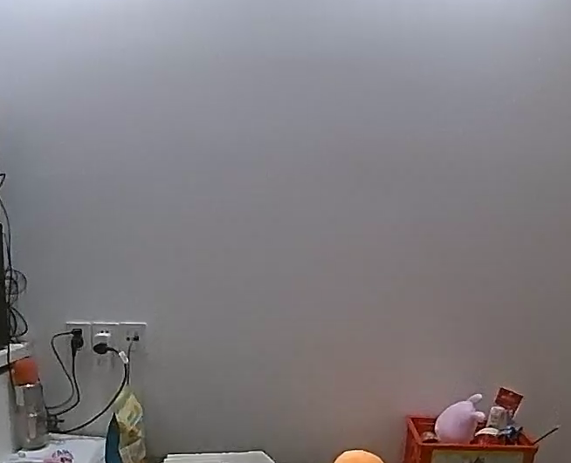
Calculate the distance from the spot at pixel (488, 342) to the spot at pixel (281, 0). Measure in feet.

about 3.6 ft

Let me know the depth of the spot at pixel (277, 227). Measure in feet.

about 4.7 ft

Could you estimate how far the spot at pixel (281, 0) is from the camera in feet?

about 4.8 ft

What's the depth to the spot at pixel (32, 300) in feet?

about 4.7 ft

What depth would a depth sensor at the camera report for the spot at pixel (77, 136) in feet?

about 4.8 ft

